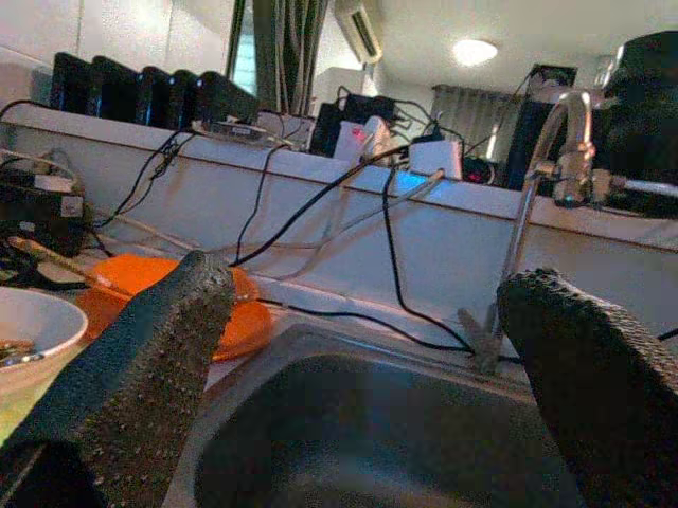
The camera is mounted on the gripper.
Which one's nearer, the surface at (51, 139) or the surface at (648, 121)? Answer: the surface at (648, 121)
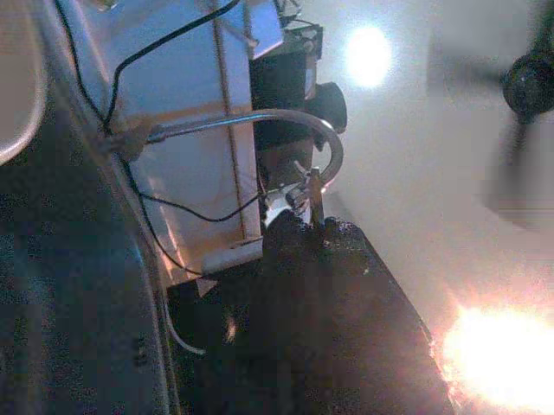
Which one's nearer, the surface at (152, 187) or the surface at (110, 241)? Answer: the surface at (110, 241)
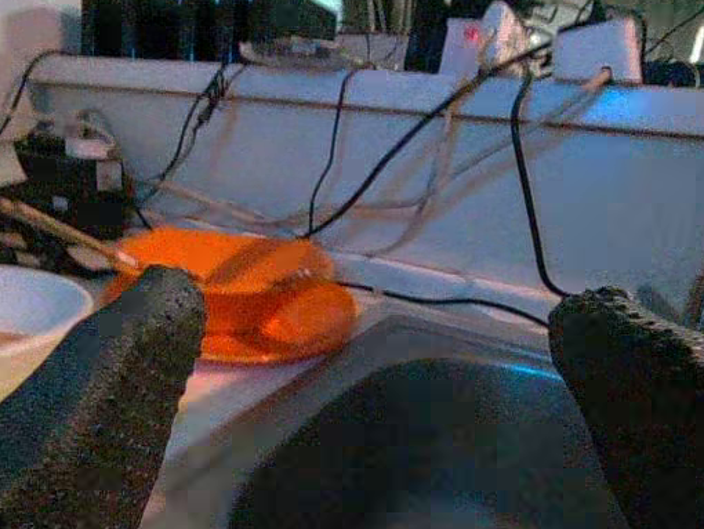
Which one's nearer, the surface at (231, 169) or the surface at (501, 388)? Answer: the surface at (501, 388)
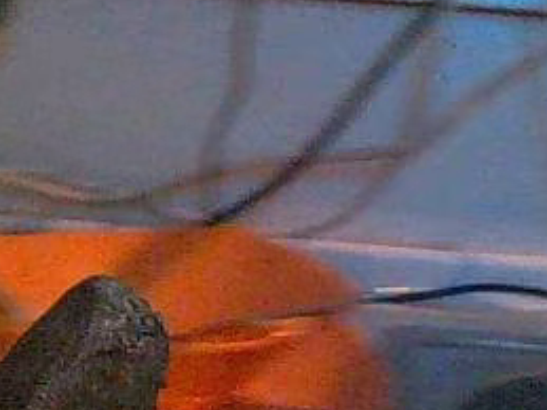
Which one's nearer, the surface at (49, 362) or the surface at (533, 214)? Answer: the surface at (49, 362)
